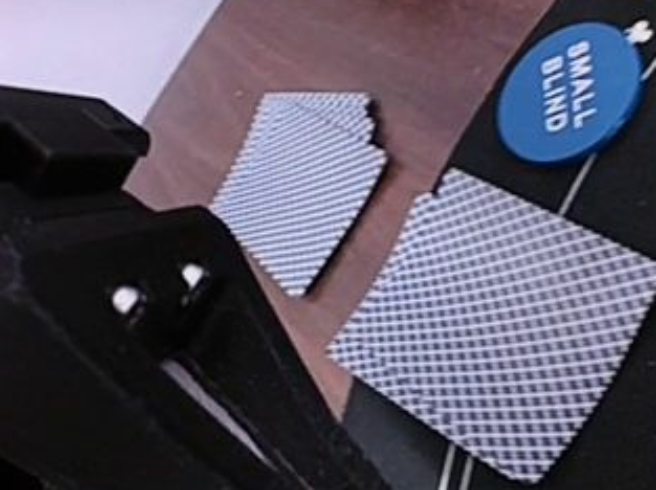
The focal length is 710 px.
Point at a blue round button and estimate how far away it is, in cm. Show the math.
Location: (573, 91)
Opposite edges: (512, 152), (625, 39)
Size in the image = √((625 − 512)² + (152 − 39)²) = 160 px
Actual size ≈ 4.8 cm
Distance = focal length × actual size ÷ size in the image = 710 × 4.8 ÷ 160 = 21.3 cm
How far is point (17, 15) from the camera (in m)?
0.466
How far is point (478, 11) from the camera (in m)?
0.260
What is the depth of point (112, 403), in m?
0.072
